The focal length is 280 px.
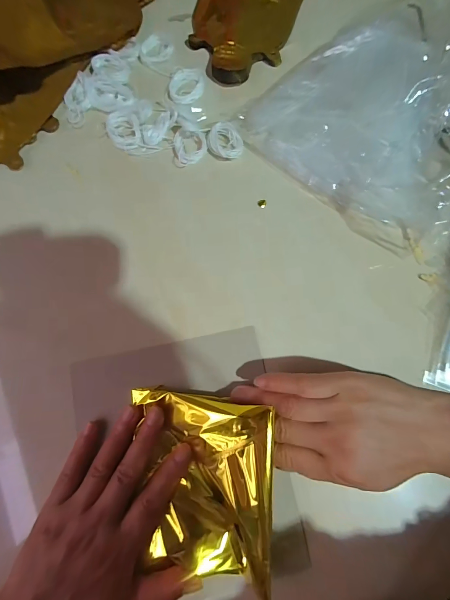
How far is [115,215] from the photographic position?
0.915 feet

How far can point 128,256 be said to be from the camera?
268mm

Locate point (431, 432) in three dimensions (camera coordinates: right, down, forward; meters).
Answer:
(0.137, 0.088, 0.189)

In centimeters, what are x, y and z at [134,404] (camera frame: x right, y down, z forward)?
(-7.5, 8.7, 23.6)

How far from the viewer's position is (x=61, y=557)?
0.191 meters

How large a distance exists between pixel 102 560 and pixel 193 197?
11.85 inches

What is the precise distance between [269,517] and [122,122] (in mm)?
377

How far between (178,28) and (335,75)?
7.69 inches

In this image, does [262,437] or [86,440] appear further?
[86,440]

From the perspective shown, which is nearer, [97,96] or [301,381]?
[301,381]

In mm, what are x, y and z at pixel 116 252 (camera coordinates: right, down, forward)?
(-102, -44, 268)

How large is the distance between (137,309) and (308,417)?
0.546 feet

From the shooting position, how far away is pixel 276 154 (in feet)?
0.964

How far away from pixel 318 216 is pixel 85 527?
0.323 meters

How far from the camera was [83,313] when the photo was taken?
9.98 inches

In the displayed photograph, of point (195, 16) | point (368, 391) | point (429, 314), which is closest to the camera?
point (368, 391)

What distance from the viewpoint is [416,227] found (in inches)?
11.23

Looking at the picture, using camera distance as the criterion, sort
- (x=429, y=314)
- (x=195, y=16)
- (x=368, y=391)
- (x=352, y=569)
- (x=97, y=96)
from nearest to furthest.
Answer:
(x=368, y=391)
(x=352, y=569)
(x=429, y=314)
(x=97, y=96)
(x=195, y=16)

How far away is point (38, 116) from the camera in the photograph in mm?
308

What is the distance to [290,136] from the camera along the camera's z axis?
29.3 centimetres

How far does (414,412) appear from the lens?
0.628ft
